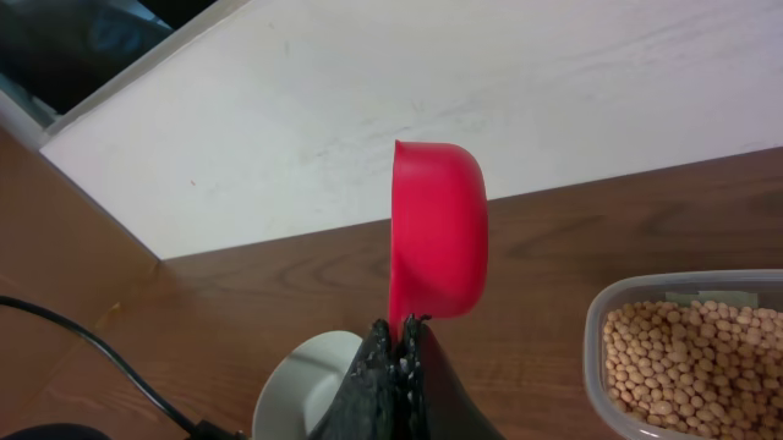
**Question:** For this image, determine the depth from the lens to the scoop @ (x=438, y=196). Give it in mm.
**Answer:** The depth is 102 mm.

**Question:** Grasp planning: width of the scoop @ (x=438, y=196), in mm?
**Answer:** The scoop @ (x=438, y=196): about 25 mm.

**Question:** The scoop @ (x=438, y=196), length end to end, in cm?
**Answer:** 4.8 cm.

